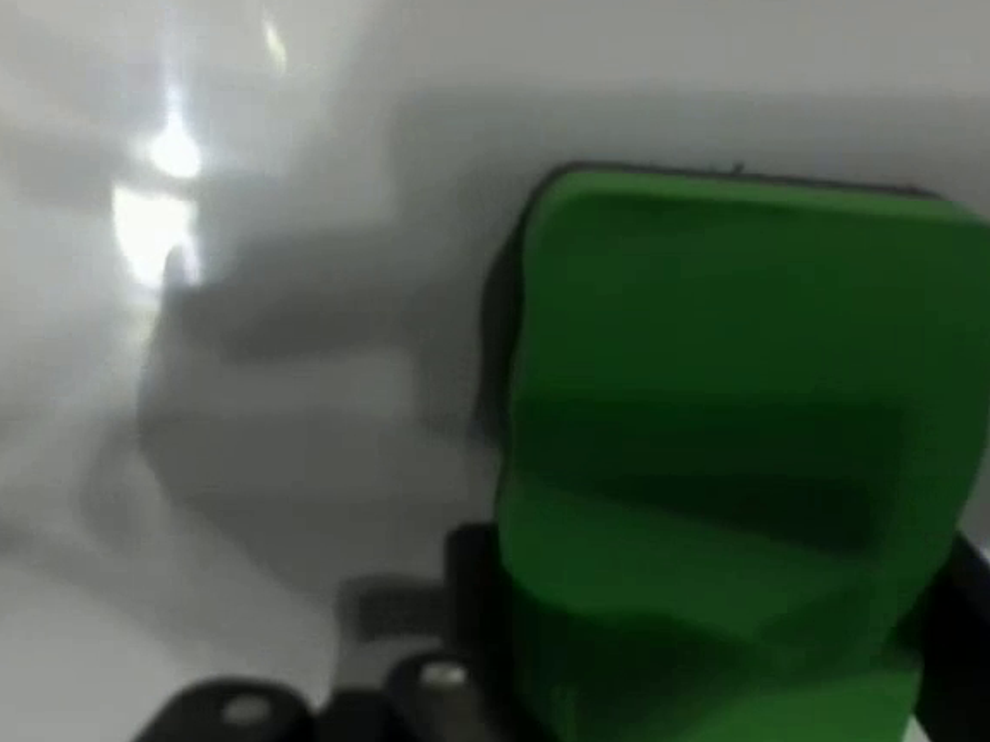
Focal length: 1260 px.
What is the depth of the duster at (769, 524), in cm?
15.2
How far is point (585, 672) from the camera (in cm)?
15.2
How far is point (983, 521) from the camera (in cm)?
17.7
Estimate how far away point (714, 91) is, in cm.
15.1
